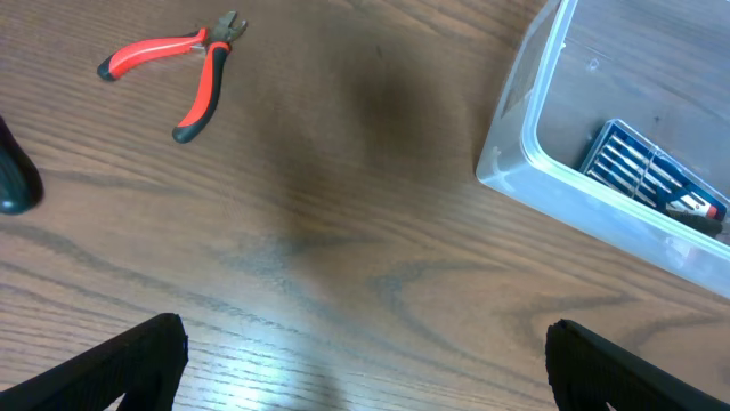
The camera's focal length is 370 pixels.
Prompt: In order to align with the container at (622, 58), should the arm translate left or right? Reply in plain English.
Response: Aligning the TCP with the container at (622, 58) requires a shift to the right.

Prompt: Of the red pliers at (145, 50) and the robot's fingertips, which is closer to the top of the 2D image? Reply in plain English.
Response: The red pliers at (145, 50) is closer to the top edge than the robot's fingertips.

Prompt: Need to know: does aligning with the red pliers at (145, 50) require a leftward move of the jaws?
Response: Yes.

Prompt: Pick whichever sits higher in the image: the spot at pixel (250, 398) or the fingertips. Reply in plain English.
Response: The fingertips are higher in the image.

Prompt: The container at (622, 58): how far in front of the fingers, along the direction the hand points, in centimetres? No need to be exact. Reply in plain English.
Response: Measured along the approach axis, the fingertips are short of the container at (622, 58) by 29 centimetres.

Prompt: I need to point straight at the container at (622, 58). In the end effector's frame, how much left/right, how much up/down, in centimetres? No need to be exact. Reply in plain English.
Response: To line the gripper up with the container at (622, 58) in its own frame, it should move 23 centimetres right and 5 centimetres up.

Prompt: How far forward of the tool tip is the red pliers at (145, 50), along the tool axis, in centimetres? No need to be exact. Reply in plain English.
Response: The remaining forward travel before the fingers are even with the red pliers at (145, 50) is 22 centimetres.

